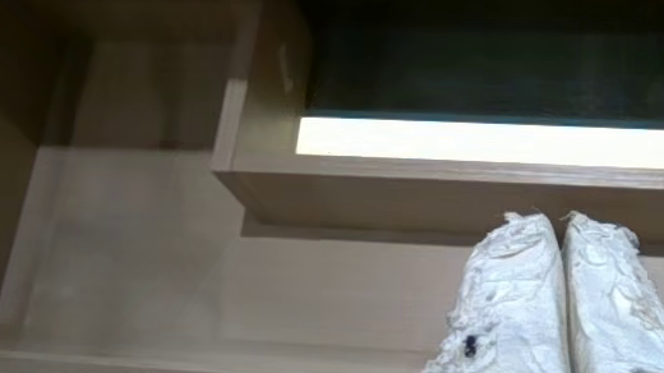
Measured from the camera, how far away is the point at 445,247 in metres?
0.718

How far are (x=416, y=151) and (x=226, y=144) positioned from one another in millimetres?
186

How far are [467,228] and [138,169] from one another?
12.69 inches

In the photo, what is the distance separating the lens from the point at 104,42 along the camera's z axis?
895mm

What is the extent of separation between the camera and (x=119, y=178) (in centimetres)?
82.9

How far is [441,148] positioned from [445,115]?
0.034m

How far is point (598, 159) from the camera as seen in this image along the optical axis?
2.397ft

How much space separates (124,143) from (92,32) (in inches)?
4.85

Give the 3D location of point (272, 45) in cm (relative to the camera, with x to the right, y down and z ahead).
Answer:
(-4.7, -12.0, 75.4)

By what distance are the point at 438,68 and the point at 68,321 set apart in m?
0.413

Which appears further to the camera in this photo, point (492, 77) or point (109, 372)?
point (492, 77)

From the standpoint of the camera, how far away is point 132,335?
76.2cm

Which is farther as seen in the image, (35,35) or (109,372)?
(35,35)

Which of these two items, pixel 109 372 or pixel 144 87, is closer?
pixel 109 372

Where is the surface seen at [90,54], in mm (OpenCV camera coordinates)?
(-233, -126, 895)

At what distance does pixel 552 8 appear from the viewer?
2.662ft

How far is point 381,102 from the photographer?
81.5cm

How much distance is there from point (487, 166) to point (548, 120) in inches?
6.51

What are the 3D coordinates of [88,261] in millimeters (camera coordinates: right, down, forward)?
(-218, 71, 803)

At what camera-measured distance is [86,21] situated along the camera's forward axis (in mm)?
868

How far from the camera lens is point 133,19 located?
84.4cm
